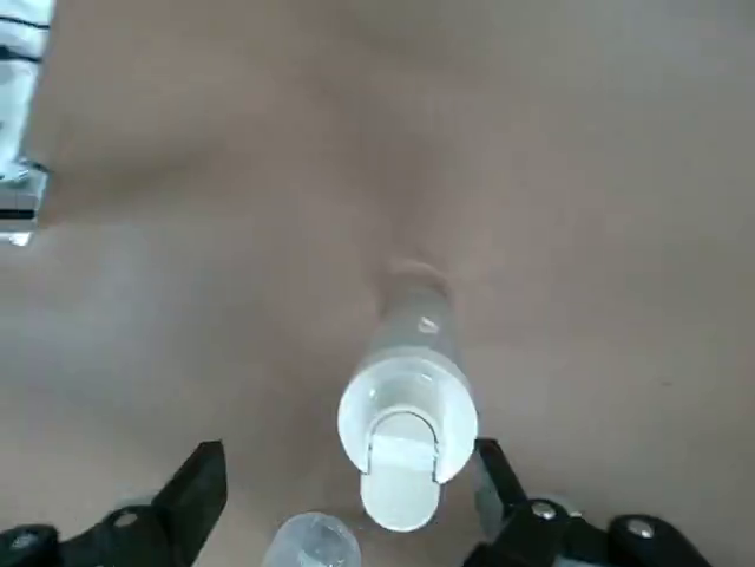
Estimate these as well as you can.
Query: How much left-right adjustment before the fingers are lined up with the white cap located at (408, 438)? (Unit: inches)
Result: Right: 0.8 in.
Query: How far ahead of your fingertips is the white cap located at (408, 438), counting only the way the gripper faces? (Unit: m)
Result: 0.008 m.
